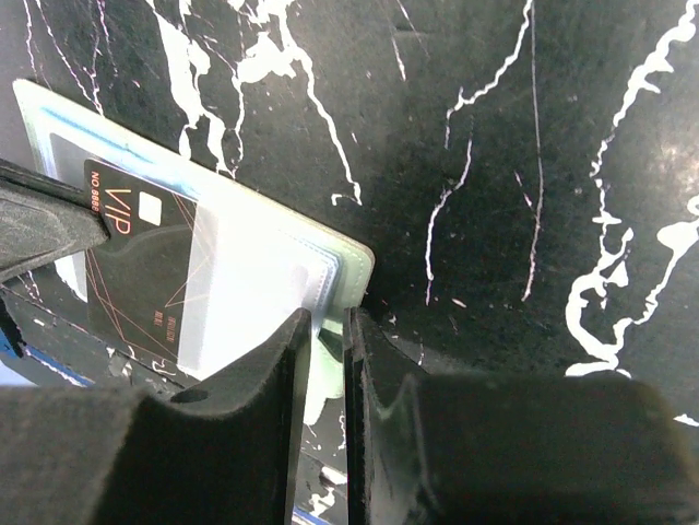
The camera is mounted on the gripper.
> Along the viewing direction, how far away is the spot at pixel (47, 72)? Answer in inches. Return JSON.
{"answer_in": 6.3}
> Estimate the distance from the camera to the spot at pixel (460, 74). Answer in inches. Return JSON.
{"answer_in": 3.9}
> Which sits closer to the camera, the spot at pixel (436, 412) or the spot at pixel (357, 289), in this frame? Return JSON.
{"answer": "spot at pixel (436, 412)"}
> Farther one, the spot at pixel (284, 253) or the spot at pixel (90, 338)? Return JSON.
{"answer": "spot at pixel (90, 338)"}
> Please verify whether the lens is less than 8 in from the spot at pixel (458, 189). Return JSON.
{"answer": true}
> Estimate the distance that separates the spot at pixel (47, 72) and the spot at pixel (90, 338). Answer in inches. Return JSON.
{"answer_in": 7.1}
